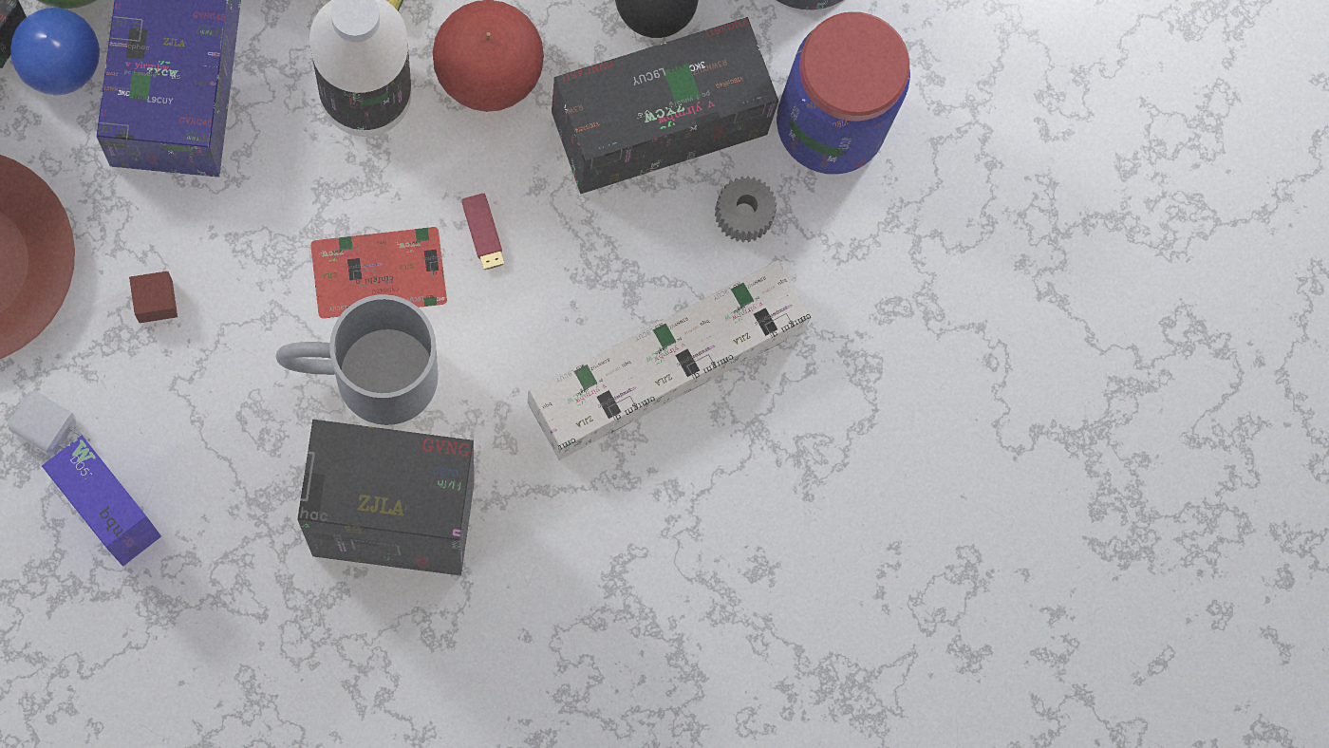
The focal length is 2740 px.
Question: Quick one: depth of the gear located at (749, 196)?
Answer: Looking through the camera, the gear located at (749, 196) is about 1.84 m away.

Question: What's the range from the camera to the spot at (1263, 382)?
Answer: In camera coordinates, the spot at (1263, 382) has a depth of 1.86 m.

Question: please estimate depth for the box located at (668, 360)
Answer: Relative to the camera, the box located at (668, 360) sits at a depth of 1.79 m.

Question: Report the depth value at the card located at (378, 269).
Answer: Measured from the camera, the card located at (378, 269) is 1.83 m away.

